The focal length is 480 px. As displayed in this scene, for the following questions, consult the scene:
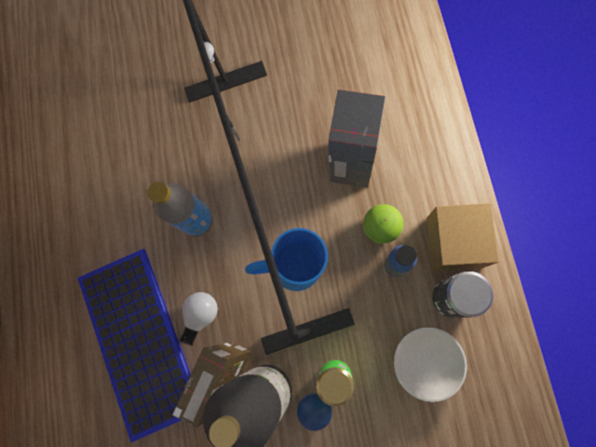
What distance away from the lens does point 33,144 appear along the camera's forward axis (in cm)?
93.7

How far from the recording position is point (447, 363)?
78.8cm

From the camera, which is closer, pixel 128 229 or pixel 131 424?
pixel 131 424

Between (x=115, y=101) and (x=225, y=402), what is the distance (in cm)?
65.3

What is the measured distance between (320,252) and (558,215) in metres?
1.087

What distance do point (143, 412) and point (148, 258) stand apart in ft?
0.860

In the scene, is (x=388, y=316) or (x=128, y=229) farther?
(x=128, y=229)

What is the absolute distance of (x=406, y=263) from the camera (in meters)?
0.708

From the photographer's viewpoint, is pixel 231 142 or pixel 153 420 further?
pixel 153 420

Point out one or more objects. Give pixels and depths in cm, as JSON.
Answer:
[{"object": "can", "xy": [463, 295], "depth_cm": 69.5}, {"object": "bulb", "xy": [197, 315], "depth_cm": 78.7}, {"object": "box", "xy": [462, 237], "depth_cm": 74.8}, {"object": "bottle", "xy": [181, 209], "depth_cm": 72.7}]

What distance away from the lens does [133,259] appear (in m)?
0.856

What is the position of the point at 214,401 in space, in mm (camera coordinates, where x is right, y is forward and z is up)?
(-99, 569, -212)

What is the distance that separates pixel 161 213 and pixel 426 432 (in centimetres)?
54.7

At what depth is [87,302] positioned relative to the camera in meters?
0.850

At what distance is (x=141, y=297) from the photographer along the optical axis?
841 millimetres

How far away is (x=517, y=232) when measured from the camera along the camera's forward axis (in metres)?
1.434

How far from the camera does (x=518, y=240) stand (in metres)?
1.429

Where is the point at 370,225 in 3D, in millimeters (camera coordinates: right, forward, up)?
(120, 796, -4)
